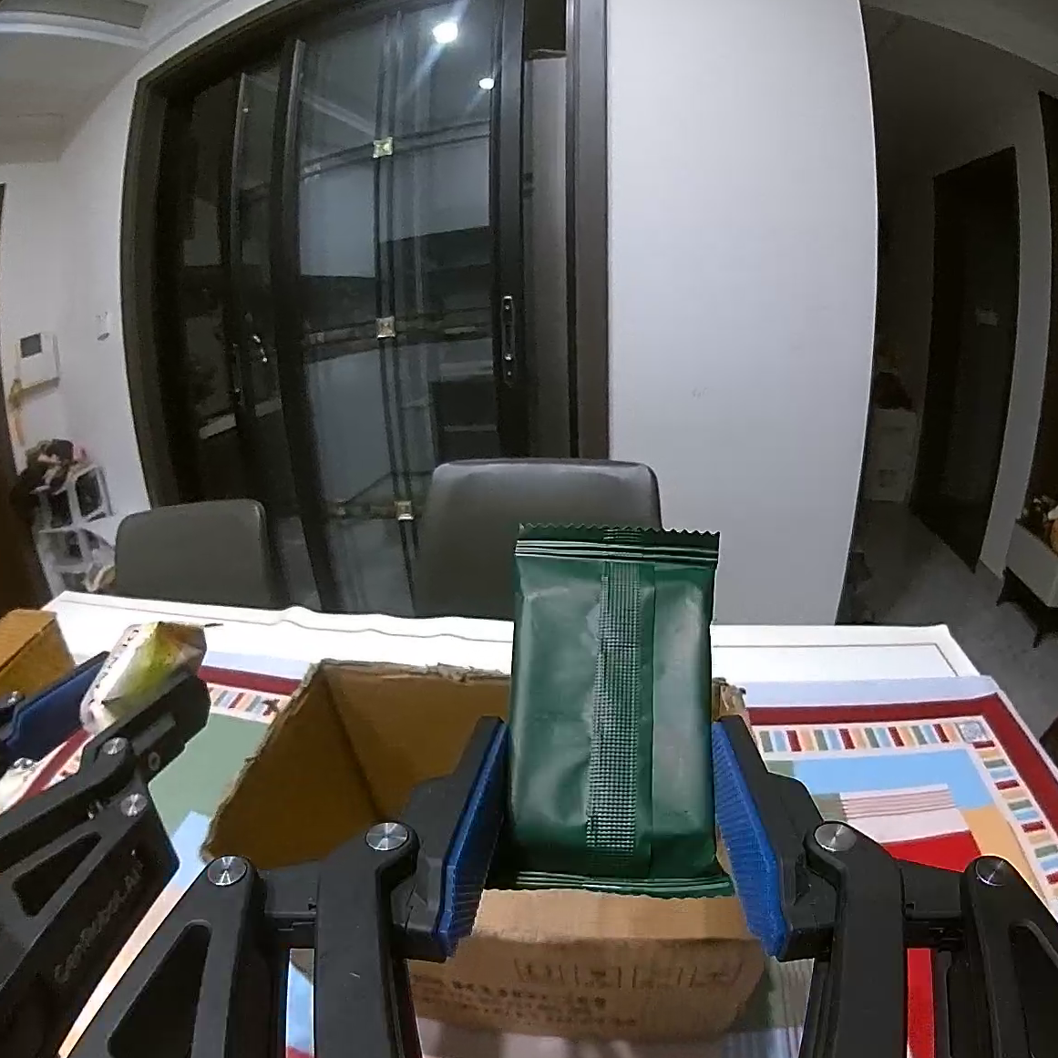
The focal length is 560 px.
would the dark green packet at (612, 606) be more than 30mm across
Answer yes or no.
Yes.
